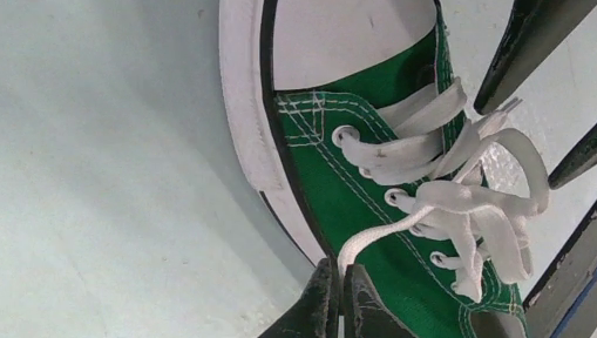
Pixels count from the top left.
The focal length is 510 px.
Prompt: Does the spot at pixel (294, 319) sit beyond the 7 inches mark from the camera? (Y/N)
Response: N

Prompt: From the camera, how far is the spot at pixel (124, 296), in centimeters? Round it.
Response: 19 centimeters

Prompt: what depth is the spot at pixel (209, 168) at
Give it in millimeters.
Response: 194 millimeters

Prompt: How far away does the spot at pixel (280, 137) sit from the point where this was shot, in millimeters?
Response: 175 millimeters

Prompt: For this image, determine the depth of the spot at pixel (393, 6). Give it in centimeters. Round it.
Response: 17 centimeters

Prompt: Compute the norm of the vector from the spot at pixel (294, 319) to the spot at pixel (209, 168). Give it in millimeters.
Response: 107 millimeters

